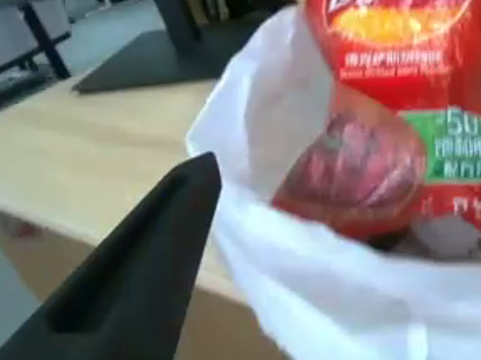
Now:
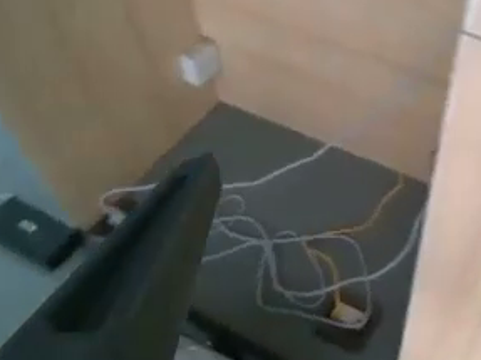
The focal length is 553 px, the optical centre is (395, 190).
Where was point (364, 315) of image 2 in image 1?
out of view
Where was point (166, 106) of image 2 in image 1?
out of view
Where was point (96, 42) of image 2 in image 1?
out of view
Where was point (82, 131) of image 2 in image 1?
out of view
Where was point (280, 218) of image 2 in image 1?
out of view
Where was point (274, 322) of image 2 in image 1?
out of view
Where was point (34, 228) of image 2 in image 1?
out of view
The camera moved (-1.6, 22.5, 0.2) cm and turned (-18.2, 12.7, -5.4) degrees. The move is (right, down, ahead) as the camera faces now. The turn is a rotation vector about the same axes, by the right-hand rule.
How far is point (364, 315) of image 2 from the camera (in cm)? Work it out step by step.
Match in image 1: out of view, so can't triangulate
Estimated depth ≈ 107.4 cm
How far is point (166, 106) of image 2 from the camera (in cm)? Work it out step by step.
Match in image 1: out of view, so can't triangulate
Estimated depth ≈ 122.3 cm
